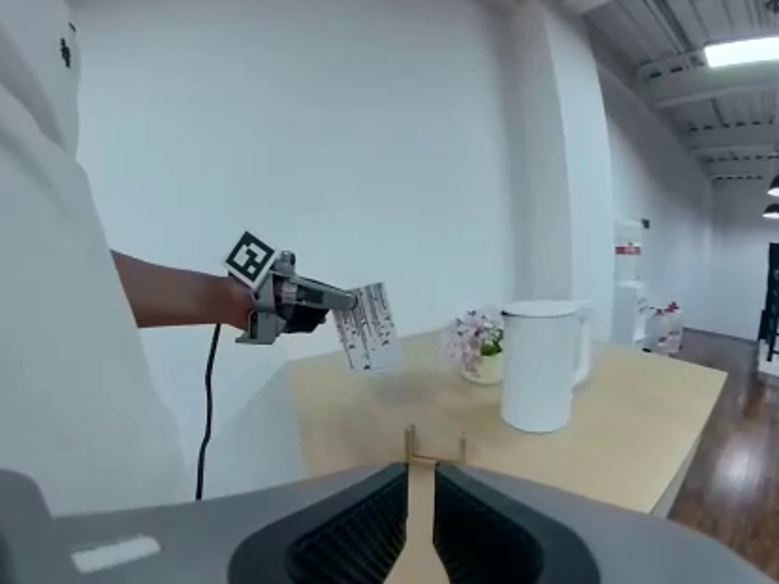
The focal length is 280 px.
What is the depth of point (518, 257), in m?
1.450
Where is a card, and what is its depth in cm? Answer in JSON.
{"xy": [367, 326], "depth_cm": 42.8}
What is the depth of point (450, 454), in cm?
45.1
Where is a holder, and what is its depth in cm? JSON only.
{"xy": [428, 458], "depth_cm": 43.6}
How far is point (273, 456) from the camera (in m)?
1.014
